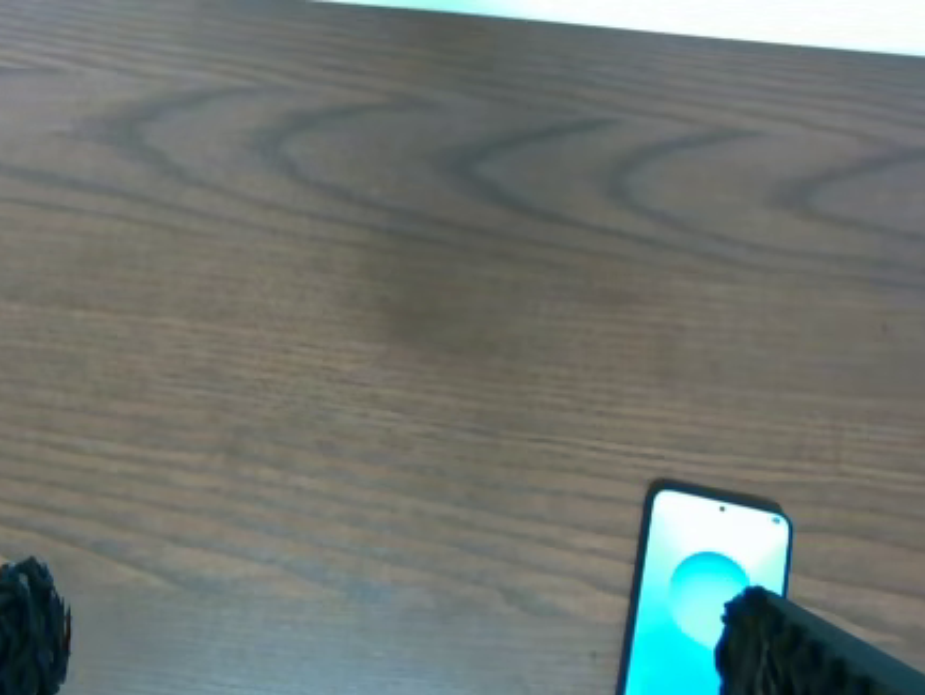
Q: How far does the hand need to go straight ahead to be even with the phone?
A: 8.4 inches
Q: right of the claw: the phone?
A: yes
